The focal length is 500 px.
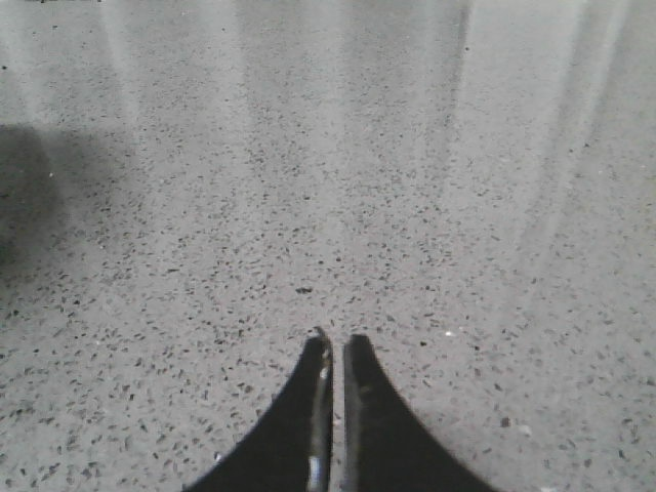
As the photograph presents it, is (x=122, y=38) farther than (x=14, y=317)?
Yes

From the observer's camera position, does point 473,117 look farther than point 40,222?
Yes

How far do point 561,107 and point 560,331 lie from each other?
0.207 m

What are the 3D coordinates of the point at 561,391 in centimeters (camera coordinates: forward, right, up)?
(15.5, 7.0, -4.8)

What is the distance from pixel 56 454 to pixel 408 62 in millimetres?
361

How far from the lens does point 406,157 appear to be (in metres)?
0.278

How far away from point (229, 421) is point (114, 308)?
0.225ft

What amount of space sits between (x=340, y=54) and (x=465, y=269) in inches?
11.00

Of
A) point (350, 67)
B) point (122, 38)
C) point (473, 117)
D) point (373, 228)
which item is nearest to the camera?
point (373, 228)

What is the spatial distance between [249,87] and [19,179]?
164 mm

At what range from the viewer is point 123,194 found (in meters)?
0.249

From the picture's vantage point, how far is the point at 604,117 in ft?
1.037

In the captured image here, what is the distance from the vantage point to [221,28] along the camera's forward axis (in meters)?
0.489

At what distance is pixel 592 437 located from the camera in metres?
0.143

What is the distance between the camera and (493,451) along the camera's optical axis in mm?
139

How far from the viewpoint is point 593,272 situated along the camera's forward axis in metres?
0.199

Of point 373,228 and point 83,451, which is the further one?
point 373,228

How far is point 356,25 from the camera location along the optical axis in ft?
1.625

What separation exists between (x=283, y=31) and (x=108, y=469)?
0.427 m

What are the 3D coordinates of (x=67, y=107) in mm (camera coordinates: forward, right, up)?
(337, -176, 85)

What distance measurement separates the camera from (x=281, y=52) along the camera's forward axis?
42.6cm

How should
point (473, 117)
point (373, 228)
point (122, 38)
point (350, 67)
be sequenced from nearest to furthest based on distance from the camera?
point (373, 228) < point (473, 117) < point (350, 67) < point (122, 38)

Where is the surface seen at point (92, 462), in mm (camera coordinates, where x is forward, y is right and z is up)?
(138, -65, -62)
